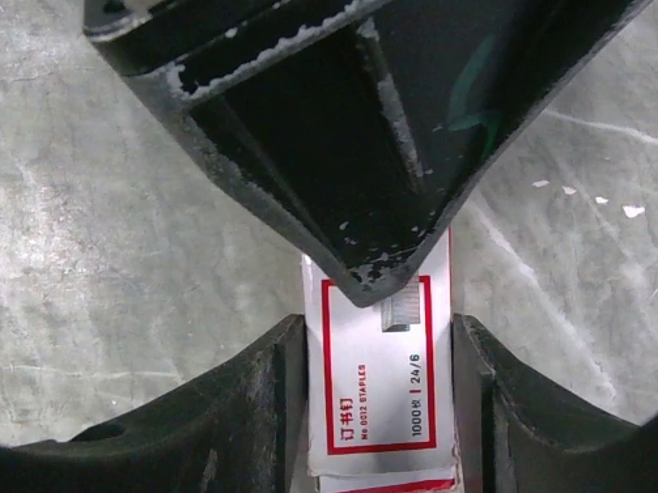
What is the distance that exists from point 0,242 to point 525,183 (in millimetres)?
141

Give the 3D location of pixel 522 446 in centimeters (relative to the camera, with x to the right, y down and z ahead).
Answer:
(2.1, 2.2, 6.0)

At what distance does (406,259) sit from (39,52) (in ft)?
0.370

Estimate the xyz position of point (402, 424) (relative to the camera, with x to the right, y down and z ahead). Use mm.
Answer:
(18, 43, 137)

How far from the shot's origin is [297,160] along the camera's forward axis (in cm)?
8.3

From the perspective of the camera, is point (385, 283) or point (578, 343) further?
point (578, 343)

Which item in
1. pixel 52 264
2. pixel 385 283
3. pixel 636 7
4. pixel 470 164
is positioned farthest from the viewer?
pixel 52 264

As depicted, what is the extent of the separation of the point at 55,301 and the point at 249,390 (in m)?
0.082

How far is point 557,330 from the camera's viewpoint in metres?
0.158

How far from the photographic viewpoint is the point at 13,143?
15.7 centimetres

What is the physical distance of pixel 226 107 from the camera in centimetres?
6.8

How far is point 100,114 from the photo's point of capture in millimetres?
158

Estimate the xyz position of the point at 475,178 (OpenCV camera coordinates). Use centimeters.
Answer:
(2.7, -1.3, 10.3)

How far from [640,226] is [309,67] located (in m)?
0.134

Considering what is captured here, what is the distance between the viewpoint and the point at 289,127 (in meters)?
0.077

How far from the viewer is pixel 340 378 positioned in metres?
0.138

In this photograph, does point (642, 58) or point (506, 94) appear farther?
point (642, 58)

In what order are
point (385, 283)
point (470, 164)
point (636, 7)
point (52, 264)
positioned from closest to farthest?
1. point (636, 7)
2. point (470, 164)
3. point (385, 283)
4. point (52, 264)

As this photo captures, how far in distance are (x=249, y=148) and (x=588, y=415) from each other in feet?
0.190

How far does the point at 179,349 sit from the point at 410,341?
0.201 ft

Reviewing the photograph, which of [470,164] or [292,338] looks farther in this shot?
[292,338]

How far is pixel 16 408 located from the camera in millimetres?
153

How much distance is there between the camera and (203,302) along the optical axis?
156 millimetres
